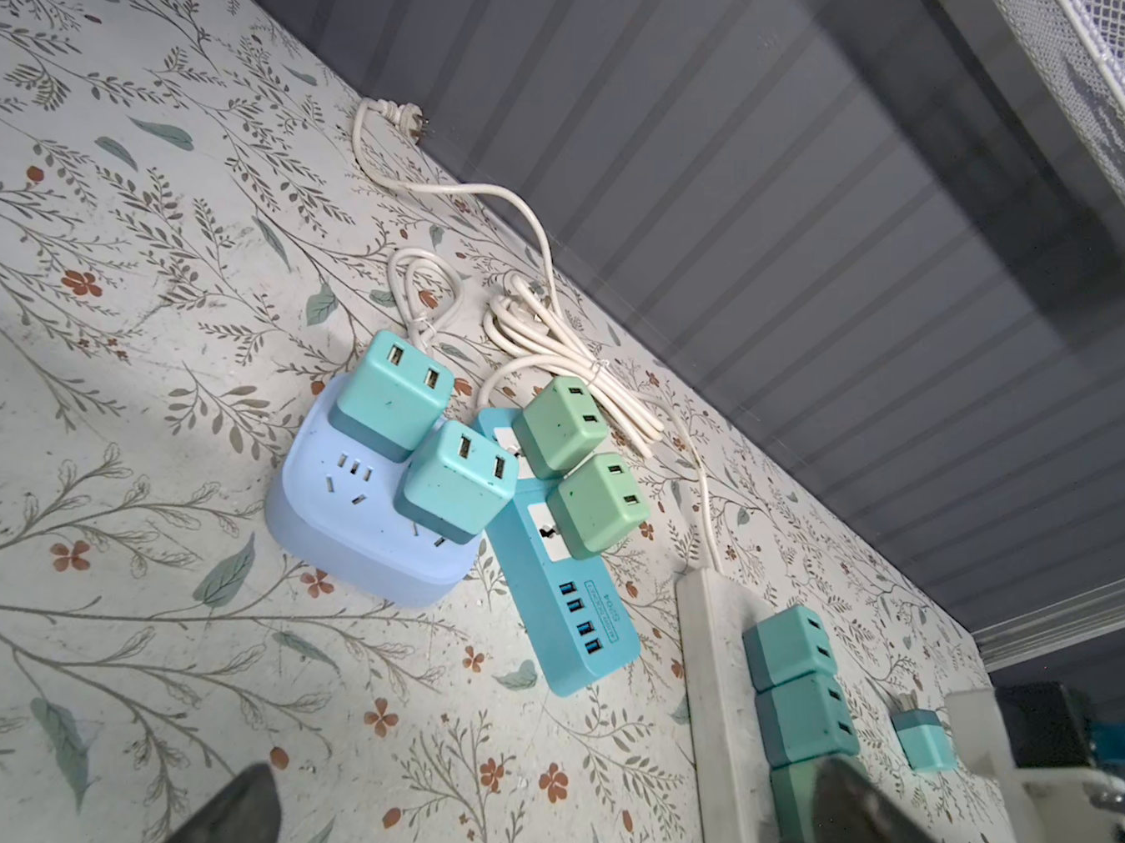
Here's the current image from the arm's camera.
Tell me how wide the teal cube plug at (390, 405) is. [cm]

I'd estimate 3.9cm.

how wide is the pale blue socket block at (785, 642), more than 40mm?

yes

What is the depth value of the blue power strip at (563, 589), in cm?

About 30.9cm.

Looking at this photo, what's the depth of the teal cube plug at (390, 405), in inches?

9.8in from the camera.

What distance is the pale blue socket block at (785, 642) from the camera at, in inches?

I'd say 14.0in.

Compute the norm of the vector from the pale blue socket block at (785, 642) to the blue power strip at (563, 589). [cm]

The distance is about 15.4cm.

